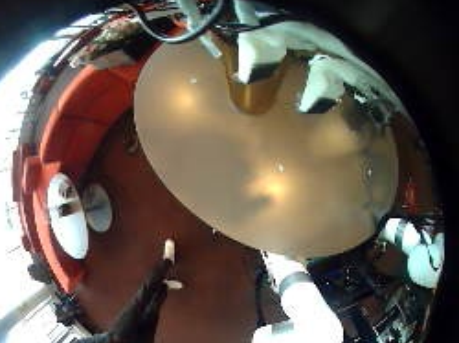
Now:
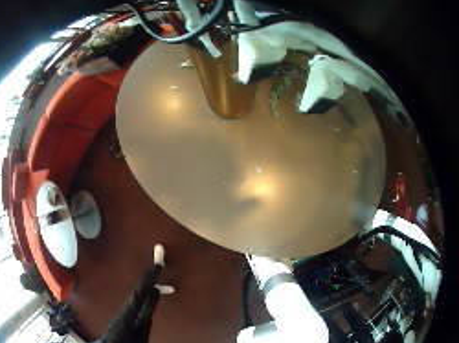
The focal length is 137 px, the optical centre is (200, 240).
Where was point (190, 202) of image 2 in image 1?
[206, 198]
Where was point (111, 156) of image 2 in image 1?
[124, 151]
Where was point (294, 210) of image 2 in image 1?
[310, 209]
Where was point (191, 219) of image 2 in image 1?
[207, 214]
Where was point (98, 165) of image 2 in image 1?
[111, 160]
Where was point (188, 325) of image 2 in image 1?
[194, 321]
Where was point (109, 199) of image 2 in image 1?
[121, 193]
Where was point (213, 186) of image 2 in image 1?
[231, 182]
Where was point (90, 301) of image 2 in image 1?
[99, 293]
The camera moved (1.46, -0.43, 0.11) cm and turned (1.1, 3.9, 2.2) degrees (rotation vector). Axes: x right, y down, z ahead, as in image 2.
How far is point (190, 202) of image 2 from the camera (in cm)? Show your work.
Same point in image 1: (206, 198)
Lens distortion: small
With the camera's turn undone = (206, 198) rotated by (-1.1, -3.9, -2.2) degrees = (195, 201)
Parallax in x = 195 - 190 = 5 px, too small to triangulate
Estimated depth: about 32.8 cm
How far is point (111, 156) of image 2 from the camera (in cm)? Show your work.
Same point in image 1: (124, 151)
Lens distortion: too large to triangulate
Estimated depth: about 106.5 cm
